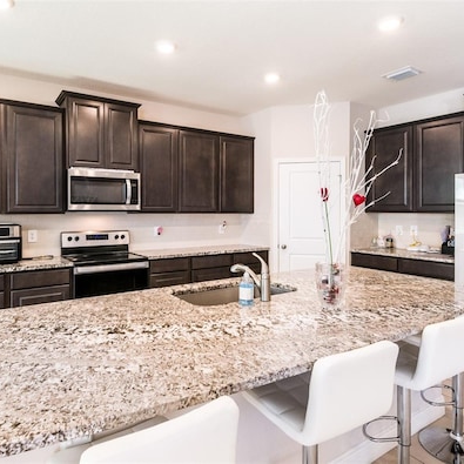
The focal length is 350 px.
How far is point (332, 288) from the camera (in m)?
1.781
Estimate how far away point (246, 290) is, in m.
1.830
